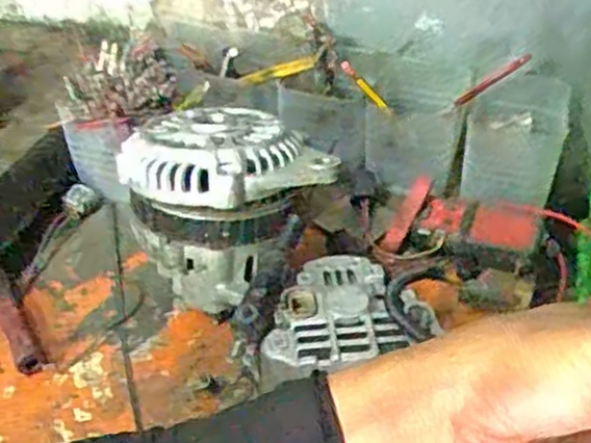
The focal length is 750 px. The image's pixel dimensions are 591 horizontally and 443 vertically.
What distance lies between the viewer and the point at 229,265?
1.821ft

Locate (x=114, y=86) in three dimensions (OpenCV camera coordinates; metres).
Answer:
(-0.150, -0.112, 0.626)

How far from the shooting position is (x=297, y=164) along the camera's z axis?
21.41 inches

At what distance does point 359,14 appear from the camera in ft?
2.450

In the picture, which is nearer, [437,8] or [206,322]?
[206,322]

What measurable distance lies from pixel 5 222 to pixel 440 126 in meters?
0.395

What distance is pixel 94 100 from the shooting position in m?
0.627

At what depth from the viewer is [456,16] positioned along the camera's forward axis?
73.8cm

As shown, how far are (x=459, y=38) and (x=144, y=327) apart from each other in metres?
0.411

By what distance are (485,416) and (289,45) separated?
576 mm

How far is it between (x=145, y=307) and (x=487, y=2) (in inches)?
17.10

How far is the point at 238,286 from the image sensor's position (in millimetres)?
563

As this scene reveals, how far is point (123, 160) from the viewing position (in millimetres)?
560

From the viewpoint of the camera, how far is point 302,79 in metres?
0.736

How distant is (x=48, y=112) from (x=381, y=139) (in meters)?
0.305

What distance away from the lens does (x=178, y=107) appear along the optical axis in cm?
65.5

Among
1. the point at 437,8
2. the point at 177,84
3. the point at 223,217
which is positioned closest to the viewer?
the point at 223,217

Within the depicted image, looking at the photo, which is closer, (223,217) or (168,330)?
(223,217)

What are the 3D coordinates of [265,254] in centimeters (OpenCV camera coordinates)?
(-2.2, 2.4, 55.7)

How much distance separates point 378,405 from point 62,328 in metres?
0.377

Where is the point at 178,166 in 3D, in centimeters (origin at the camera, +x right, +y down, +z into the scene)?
(-8.3, -3.9, 53.7)

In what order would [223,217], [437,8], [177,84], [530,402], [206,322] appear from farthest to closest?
[437,8] → [177,84] → [206,322] → [223,217] → [530,402]

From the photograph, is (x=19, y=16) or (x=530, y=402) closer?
(x=530, y=402)
